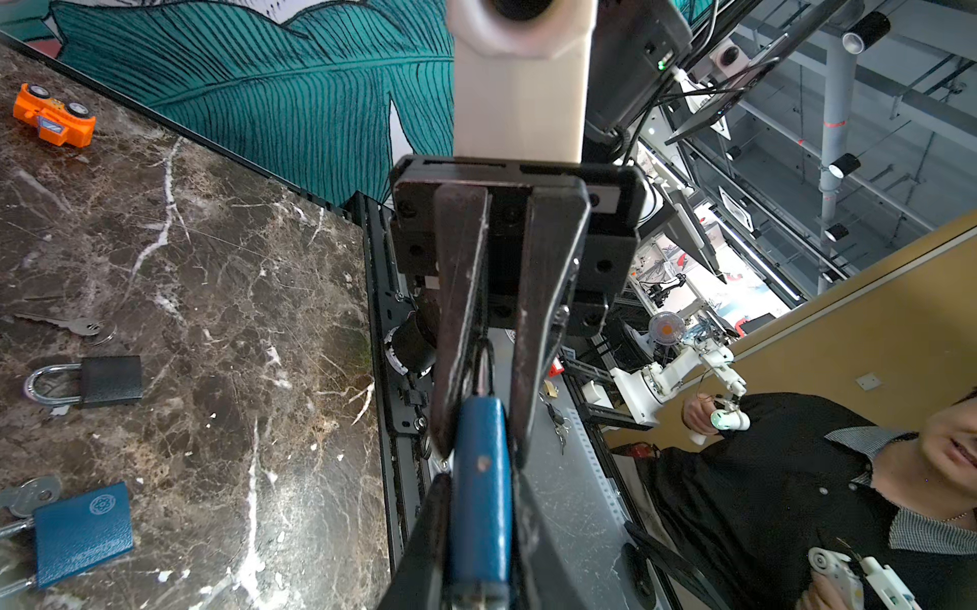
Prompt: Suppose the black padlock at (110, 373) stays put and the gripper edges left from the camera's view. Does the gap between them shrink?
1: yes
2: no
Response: 1

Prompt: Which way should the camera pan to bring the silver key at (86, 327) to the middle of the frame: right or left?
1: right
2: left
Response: 2

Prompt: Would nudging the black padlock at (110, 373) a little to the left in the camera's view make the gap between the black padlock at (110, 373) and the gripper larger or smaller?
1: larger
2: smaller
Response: 1

